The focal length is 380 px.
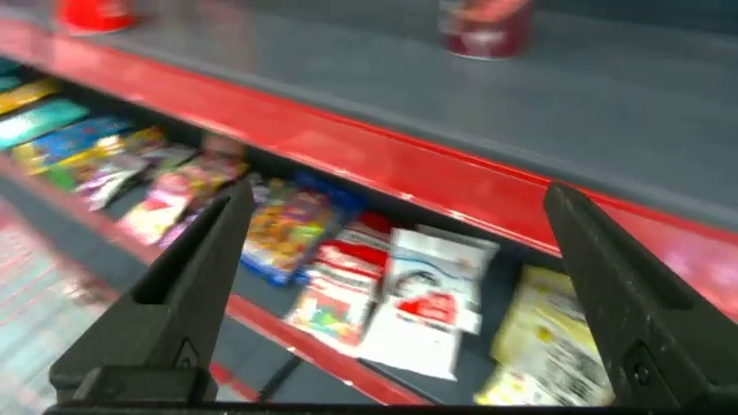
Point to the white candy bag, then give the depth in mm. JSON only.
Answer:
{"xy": [432, 301], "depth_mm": 562}

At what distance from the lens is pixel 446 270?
59.2 centimetres

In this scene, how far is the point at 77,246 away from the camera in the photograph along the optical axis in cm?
121.5

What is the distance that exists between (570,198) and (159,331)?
0.12m

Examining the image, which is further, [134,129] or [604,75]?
[134,129]

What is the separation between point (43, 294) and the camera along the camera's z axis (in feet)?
3.93

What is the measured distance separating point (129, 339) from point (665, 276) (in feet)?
0.37

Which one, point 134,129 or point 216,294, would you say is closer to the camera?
point 216,294

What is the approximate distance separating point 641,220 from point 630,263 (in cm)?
11.1

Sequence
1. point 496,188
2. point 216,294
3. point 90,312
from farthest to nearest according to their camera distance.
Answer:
point 90,312, point 496,188, point 216,294

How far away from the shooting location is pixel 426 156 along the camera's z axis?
0.721 ft

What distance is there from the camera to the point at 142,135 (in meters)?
0.96

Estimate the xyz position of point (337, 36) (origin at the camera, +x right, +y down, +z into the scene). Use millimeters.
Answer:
(-30, -165, 361)

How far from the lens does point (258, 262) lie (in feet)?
2.09

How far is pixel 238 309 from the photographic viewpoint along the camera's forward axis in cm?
63.2

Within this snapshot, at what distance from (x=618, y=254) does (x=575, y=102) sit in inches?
7.81

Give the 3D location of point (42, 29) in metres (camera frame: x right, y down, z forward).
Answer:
(-0.332, -0.182, 0.381)

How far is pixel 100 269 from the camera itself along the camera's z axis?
3.780ft
